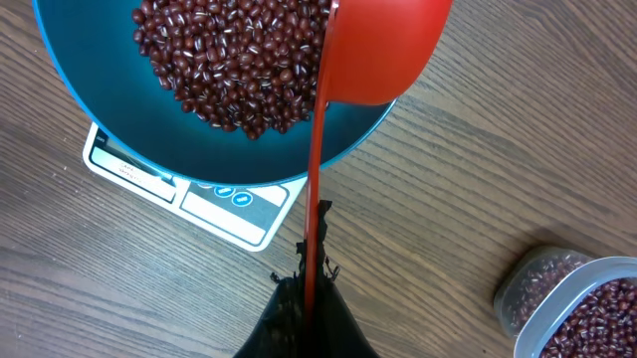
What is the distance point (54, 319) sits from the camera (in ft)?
0.916

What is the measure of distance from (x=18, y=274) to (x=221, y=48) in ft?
0.875

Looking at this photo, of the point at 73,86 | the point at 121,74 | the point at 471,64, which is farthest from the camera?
the point at 471,64

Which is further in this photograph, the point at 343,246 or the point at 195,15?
the point at 343,246

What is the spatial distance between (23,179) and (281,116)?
8.66 inches

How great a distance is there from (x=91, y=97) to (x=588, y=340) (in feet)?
1.274

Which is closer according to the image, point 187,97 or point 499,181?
point 187,97

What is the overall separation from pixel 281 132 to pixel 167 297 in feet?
0.610

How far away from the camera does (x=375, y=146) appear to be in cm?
25.3

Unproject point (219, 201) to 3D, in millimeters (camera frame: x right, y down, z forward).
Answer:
(-72, 18, 242)

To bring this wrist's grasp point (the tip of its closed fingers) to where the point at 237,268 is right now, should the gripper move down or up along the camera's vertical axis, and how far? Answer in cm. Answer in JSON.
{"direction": "down", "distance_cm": 4.3}

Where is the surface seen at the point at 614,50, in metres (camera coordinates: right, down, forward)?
(0.226, -0.096, 0.242)

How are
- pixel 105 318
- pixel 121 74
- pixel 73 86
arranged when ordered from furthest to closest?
pixel 105 318 > pixel 121 74 > pixel 73 86

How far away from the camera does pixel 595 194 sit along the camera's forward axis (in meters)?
0.266

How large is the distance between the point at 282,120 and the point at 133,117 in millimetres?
80

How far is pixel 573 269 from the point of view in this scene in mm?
223

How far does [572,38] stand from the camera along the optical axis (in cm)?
24.0

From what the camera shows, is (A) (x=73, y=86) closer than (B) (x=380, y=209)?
Yes

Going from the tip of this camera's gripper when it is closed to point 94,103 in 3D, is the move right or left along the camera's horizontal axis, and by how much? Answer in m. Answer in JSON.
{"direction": "left", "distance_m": 0.102}

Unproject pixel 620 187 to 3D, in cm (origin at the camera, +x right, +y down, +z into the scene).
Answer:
(25.3, 0.8, 26.5)

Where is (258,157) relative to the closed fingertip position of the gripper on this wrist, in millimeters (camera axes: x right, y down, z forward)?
(-33, -46, 91)

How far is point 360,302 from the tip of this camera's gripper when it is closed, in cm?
20.6

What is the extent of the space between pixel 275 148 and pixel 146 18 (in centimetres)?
10.1

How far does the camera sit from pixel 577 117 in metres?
0.252

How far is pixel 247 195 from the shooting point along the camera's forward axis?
0.786 feet

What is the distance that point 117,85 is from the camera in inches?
6.43

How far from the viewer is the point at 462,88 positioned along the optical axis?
246 mm
